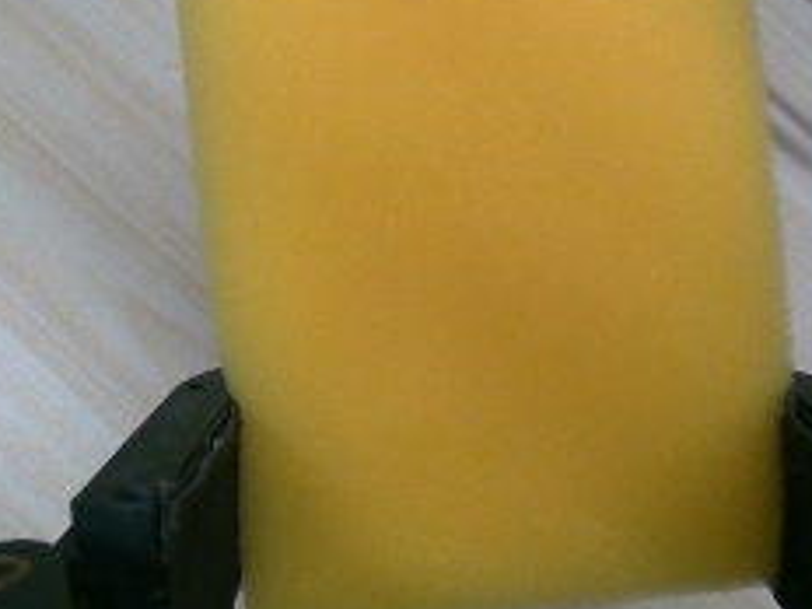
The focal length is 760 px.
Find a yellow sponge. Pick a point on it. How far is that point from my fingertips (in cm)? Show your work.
Where the fingertips would meet: pixel (499, 411), depth ≈ 11.2 cm
Yellow sponge: pixel (495, 250), depth ≈ 8.9 cm
Ahead = object depth - fingertip depth = 8.9 - 11.2 = -2.3 cm
Right of the fingertips ≈ -0.2 cm
Down from the fingertips ≈ -2.0 cm
Straight-line distance = √(ahead² + right² + down²) = √((-2.3)² + (-0.2)² + (-2.0)²) = 3.1 cm
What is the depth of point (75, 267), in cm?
17.4
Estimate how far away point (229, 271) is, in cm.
9.0
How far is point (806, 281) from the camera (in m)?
0.183
